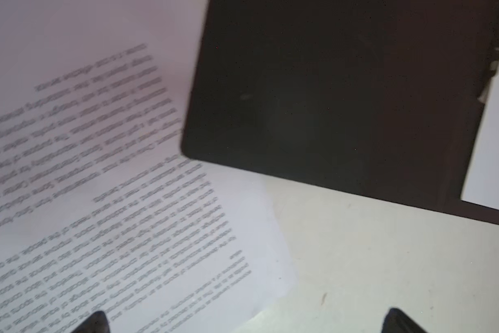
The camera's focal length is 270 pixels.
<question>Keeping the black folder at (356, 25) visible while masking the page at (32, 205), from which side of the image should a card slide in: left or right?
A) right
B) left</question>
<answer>B</answer>
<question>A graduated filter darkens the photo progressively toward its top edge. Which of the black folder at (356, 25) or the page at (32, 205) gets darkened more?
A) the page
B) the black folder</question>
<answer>B</answer>
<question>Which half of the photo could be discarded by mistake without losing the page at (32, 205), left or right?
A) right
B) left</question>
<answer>A</answer>
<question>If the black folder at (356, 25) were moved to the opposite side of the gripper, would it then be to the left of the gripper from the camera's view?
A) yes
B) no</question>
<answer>A</answer>
